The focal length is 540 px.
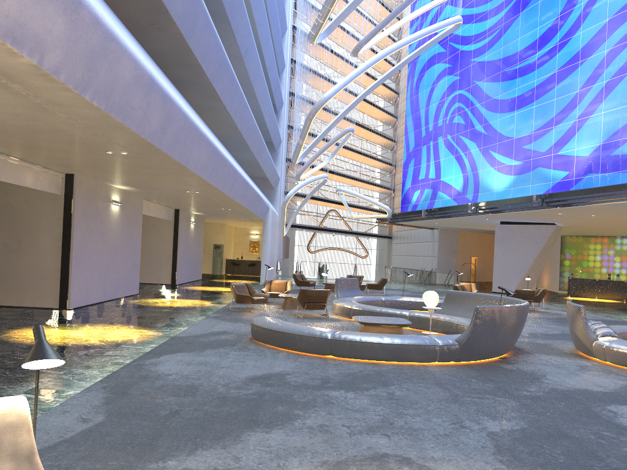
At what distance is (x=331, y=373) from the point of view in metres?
7.78

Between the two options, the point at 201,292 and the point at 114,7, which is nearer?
the point at 114,7

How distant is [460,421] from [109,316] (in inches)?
374

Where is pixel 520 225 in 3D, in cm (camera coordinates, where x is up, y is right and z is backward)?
(159, 1173, -3080)

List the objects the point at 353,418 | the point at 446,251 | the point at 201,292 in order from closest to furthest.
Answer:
the point at 353,418 < the point at 201,292 < the point at 446,251

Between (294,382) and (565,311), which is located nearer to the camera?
(294,382)

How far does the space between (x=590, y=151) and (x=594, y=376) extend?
17119mm

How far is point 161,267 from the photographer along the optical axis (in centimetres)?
2453

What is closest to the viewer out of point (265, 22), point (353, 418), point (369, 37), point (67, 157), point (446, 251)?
point (353, 418)

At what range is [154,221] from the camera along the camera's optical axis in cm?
2454

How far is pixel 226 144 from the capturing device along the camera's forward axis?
2584 cm

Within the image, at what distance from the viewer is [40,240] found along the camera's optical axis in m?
13.7

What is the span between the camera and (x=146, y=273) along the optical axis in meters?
24.5

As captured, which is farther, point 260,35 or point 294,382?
point 260,35

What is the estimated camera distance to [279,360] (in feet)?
28.1

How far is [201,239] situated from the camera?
29420 mm

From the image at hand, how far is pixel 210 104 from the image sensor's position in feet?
62.2

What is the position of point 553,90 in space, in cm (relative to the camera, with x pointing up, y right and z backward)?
(751, 1107, -2506)

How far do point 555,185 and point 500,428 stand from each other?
21644 mm

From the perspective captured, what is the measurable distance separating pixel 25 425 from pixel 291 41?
4347 centimetres

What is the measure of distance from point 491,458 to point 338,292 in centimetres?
1201

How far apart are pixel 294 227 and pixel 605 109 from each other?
1013 inches

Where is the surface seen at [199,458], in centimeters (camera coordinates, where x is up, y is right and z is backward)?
(-166, -92, -441)
